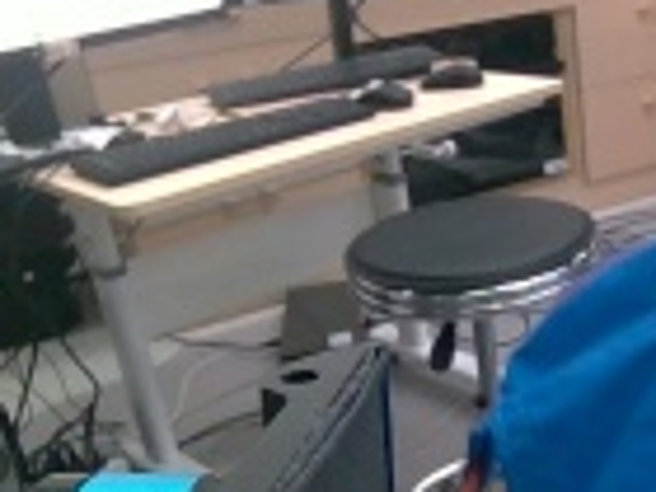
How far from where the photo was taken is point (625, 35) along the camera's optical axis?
295.7 centimetres

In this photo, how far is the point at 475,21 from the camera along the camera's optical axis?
278.3 cm

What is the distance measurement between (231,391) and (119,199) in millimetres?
981

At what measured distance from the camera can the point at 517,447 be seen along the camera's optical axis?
18.2 cm

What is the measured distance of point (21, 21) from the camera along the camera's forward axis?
1.65m

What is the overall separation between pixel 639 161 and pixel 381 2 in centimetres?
96.4

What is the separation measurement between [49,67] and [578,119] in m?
1.69

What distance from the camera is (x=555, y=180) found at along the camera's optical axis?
301.8cm

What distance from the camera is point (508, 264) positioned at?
1175mm

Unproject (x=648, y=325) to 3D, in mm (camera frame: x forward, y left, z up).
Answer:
(180, -58, -14)

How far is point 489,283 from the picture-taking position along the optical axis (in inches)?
45.68

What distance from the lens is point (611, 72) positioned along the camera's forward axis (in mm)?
2973

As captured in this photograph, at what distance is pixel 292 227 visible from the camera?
2.08 metres

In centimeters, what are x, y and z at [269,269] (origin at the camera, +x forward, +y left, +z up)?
(206.9, 10.3, -4.9)

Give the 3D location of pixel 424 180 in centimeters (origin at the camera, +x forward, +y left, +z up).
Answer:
(288.6, -27.3, 18.1)
